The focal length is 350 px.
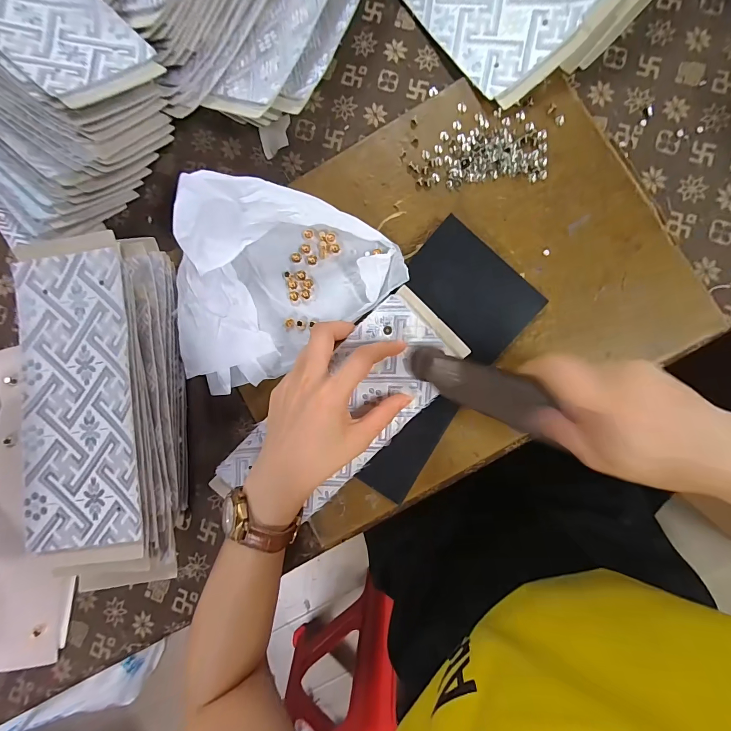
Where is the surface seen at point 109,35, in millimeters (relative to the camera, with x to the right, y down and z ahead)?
(-213, -275, 292)

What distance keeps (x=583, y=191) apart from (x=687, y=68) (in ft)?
0.486

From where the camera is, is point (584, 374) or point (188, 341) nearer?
point (584, 374)

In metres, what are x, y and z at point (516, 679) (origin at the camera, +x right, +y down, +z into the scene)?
(0.096, 0.200, 0.224)

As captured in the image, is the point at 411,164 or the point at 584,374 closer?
the point at 584,374

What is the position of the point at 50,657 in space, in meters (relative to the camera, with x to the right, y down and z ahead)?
(-0.297, 0.275, 0.331)

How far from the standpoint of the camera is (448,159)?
1.073 ft

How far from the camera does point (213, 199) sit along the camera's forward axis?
0.959ft

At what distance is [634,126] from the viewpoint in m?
0.321

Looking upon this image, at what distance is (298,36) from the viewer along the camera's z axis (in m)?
0.307

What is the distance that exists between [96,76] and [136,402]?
259 millimetres

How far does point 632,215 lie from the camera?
1.013 ft

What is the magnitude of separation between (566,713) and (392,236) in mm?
352

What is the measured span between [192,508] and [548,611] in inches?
12.60

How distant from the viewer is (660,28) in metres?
0.322

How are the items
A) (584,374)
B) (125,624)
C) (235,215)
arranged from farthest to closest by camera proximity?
(125,624) → (235,215) → (584,374)

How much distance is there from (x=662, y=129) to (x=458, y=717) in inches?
19.59

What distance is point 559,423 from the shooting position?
218 mm

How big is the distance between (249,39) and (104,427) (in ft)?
1.218

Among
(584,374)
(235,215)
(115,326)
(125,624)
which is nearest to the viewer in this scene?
(584,374)

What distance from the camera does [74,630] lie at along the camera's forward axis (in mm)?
340

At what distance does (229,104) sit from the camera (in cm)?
32.0

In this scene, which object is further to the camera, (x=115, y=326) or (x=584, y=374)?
(x=115, y=326)
